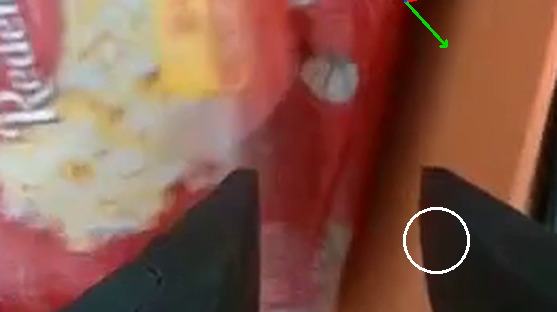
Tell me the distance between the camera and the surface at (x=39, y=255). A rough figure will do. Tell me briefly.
160 mm.

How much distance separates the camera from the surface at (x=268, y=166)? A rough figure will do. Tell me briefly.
About 157 mm from the camera.

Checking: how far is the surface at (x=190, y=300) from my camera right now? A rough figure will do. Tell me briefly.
About 67 mm from the camera.

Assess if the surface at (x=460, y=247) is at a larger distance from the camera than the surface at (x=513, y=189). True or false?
False.

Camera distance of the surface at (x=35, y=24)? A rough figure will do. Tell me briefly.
Approximately 148 mm.

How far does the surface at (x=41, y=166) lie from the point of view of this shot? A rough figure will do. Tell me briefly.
Around 155 mm.

